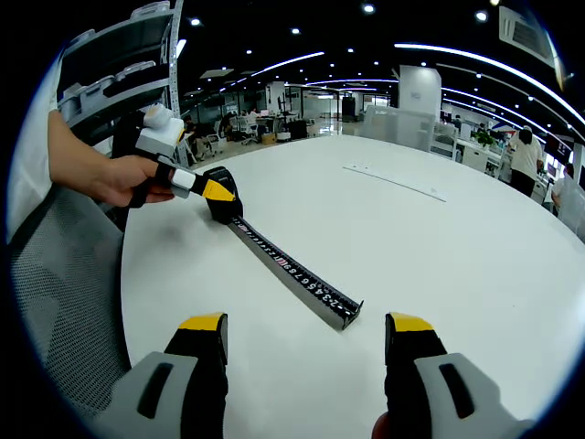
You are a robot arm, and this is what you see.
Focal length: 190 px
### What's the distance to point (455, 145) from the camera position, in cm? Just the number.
183.1

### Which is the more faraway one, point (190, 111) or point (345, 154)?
point (190, 111)

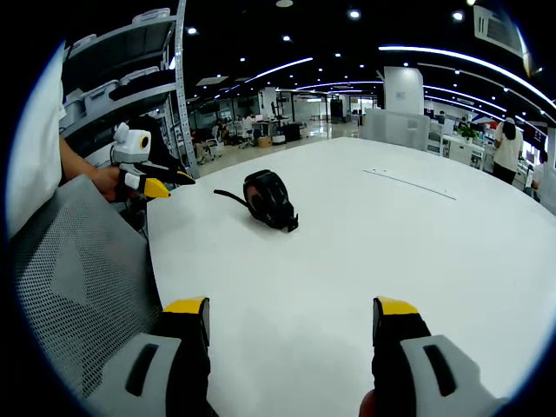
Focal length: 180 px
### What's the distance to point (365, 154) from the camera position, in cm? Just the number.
69.9

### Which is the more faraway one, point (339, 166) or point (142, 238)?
point (339, 166)

